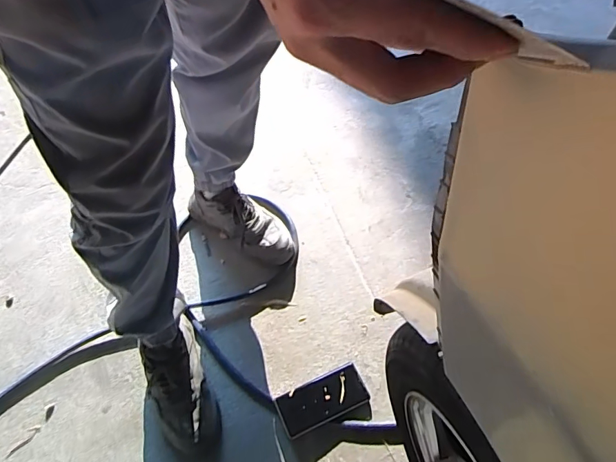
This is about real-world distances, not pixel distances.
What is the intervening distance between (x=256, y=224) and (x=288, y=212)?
0.106 metres

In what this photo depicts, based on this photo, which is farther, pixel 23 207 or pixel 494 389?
pixel 23 207

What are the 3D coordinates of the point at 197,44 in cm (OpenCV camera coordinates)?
(-15.1, -25.5, 61.1)

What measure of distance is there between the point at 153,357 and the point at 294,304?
286 mm

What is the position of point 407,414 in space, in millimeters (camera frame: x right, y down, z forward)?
(149, 273, 671)

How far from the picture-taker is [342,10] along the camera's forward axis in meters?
0.173

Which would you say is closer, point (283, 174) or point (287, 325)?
point (287, 325)

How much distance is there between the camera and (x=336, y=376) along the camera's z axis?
2.736 feet

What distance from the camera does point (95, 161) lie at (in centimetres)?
46.4

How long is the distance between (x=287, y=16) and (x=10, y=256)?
101.6 cm

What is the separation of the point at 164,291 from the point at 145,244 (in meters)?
0.109

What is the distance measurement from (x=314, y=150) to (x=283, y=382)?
541mm

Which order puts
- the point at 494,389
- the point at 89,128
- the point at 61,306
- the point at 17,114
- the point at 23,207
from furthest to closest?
the point at 17,114 → the point at 23,207 → the point at 61,306 → the point at 89,128 → the point at 494,389

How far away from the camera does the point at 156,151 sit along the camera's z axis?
0.498m

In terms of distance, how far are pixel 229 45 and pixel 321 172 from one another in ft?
1.628

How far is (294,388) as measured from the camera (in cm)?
82.7

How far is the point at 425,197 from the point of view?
1.004 metres

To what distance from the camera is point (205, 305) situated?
0.913 metres

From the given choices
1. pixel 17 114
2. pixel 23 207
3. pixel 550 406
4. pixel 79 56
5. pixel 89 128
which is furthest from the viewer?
pixel 17 114

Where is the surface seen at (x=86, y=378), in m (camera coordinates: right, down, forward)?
(-0.412, 0.273, 0.842)

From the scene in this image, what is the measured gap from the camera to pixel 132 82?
0.435 meters

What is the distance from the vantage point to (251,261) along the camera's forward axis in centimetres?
94.9

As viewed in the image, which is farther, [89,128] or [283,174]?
[283,174]
